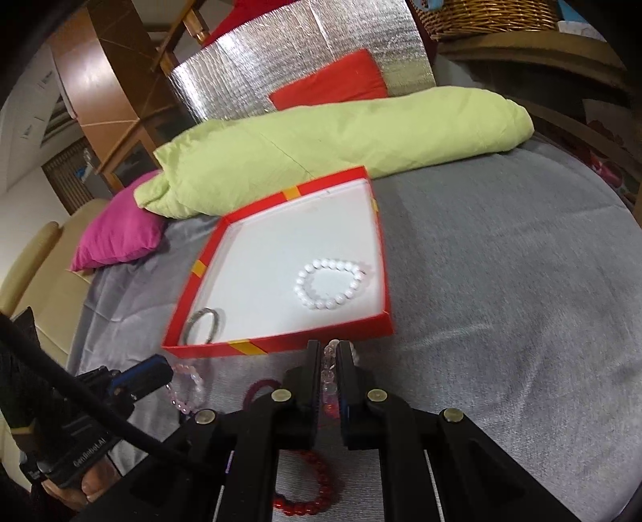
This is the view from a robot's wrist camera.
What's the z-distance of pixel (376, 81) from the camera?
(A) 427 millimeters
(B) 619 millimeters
B
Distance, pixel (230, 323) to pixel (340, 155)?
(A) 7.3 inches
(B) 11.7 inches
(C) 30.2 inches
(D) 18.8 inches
B
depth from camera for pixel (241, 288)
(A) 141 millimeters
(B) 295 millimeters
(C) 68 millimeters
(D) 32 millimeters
B
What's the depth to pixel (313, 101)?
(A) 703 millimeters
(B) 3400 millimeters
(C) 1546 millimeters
A
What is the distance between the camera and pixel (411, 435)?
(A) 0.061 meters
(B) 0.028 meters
A
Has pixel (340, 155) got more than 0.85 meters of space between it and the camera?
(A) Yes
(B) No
B
